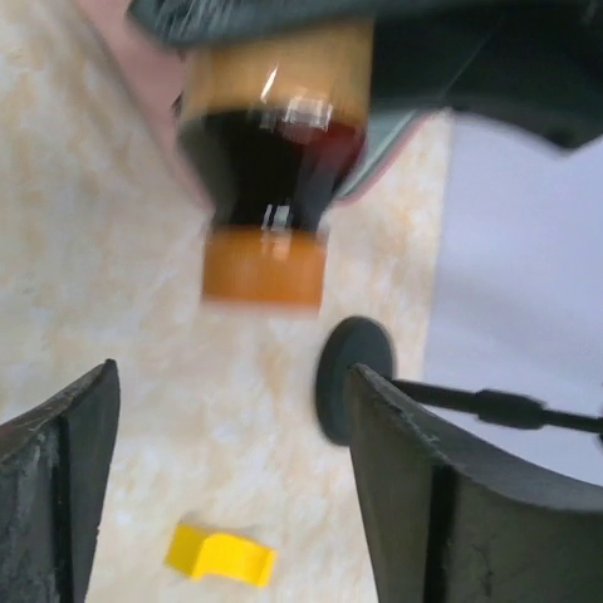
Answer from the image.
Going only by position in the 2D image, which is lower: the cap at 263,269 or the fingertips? the fingertips
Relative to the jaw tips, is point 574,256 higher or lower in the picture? higher
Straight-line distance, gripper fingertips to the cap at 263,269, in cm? 4.3
